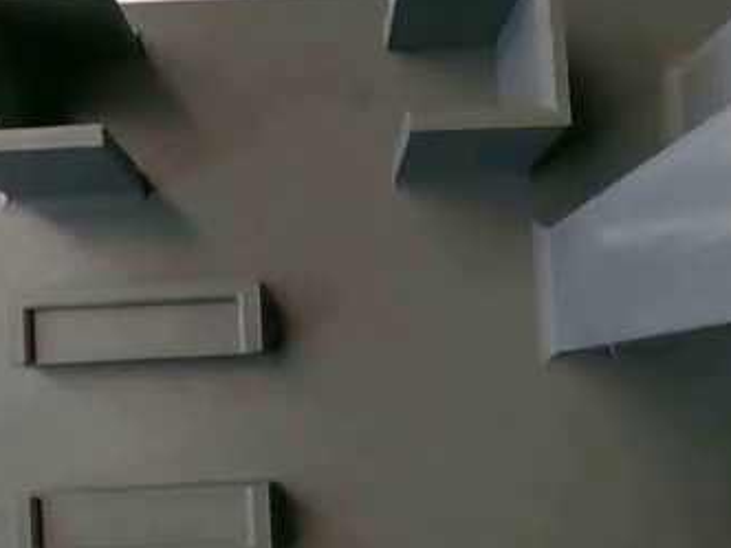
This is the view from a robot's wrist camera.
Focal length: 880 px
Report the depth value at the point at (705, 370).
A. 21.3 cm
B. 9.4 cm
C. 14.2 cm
A.
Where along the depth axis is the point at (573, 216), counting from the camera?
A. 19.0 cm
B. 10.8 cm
A.
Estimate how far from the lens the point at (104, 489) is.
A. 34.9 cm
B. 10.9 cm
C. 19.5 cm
C.
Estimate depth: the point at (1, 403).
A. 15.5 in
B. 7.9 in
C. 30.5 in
B.
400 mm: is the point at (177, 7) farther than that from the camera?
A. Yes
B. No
B.
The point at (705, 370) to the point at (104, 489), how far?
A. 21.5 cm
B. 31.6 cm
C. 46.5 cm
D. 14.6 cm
D.
